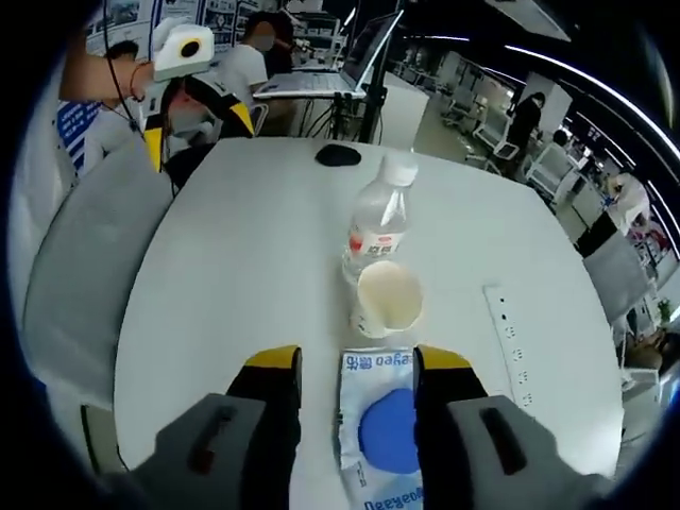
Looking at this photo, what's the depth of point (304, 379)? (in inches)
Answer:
about 8.3 inches
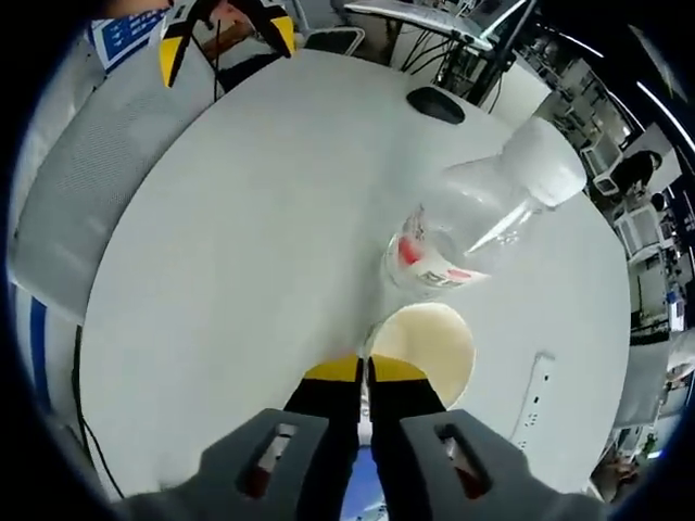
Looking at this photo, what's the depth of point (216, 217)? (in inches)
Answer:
about 7.9 inches
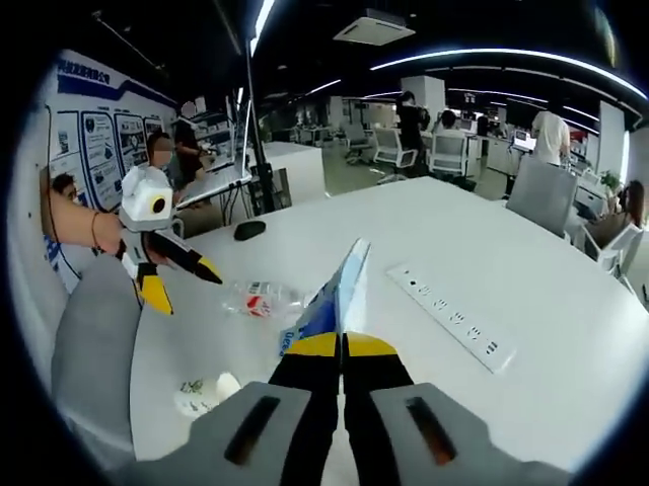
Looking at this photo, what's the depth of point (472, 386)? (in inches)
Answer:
about 7.6 inches
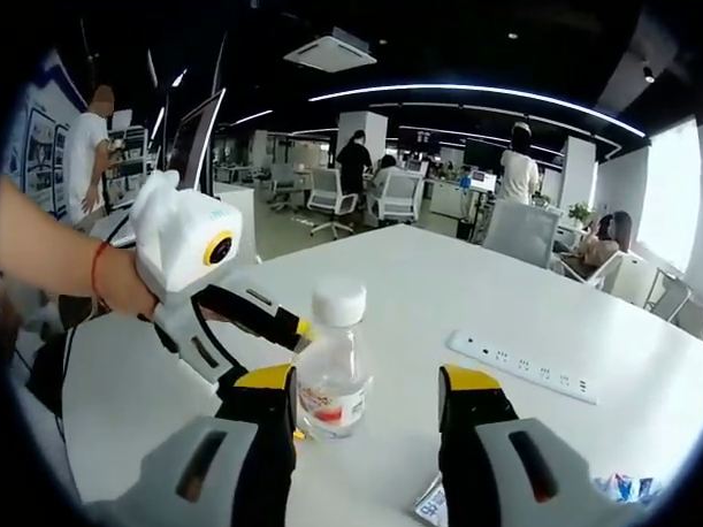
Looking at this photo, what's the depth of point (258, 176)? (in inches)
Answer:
about 186.8 inches
